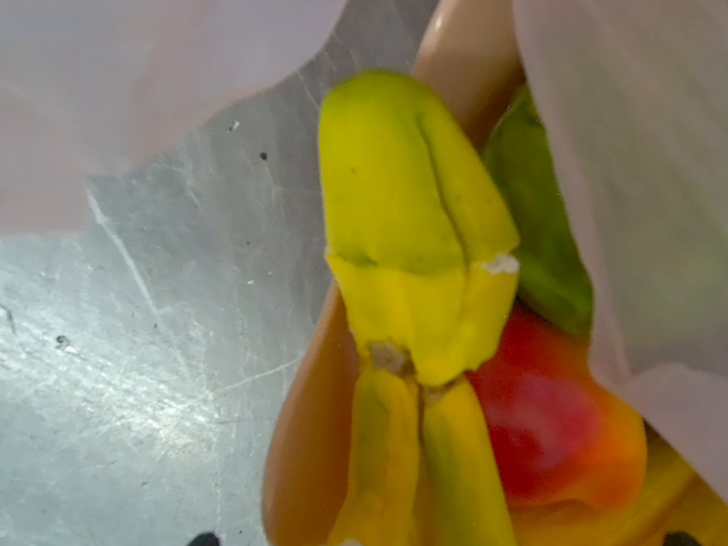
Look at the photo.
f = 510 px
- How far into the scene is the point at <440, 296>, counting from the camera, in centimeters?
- 8.7 centimeters
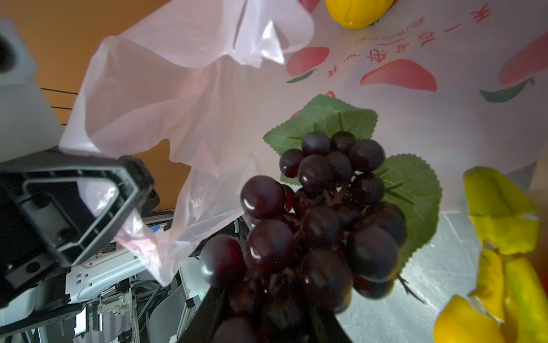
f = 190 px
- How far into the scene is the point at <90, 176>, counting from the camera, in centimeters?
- 9.5 centimeters
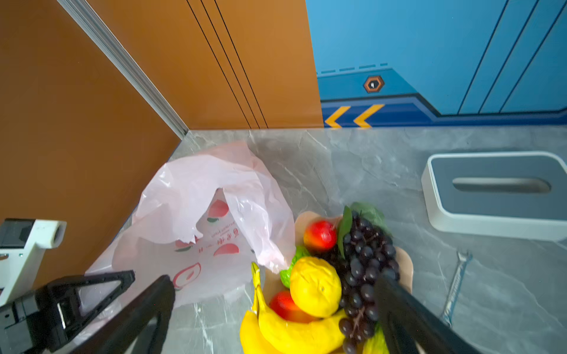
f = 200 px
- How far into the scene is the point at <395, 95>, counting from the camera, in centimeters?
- 48.8 centimeters
